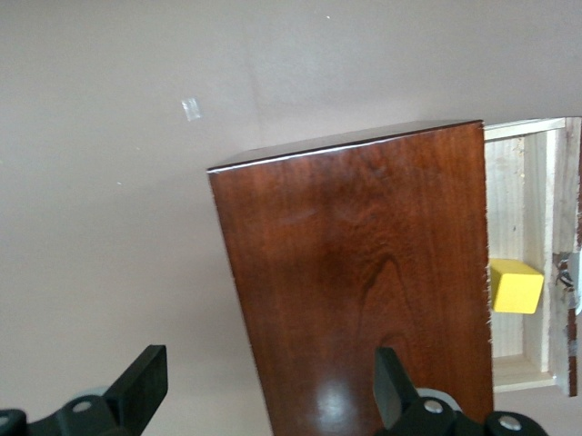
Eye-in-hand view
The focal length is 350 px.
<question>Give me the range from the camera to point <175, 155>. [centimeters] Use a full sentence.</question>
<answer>The range from the camera to point <175, 155> is 52.8 centimeters.</answer>
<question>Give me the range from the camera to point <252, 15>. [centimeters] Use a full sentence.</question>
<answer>The range from the camera to point <252, 15> is 47.6 centimeters.</answer>
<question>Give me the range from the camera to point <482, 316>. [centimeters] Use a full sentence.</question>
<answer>The range from the camera to point <482, 316> is 36.2 centimeters.</answer>
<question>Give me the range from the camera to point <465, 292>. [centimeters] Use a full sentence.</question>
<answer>The range from the camera to point <465, 292> is 35.5 centimeters.</answer>
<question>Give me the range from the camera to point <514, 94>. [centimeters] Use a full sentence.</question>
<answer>The range from the camera to point <514, 94> is 49.7 centimeters.</answer>
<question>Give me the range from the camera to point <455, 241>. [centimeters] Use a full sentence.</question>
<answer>The range from the camera to point <455, 241> is 34.1 centimeters.</answer>
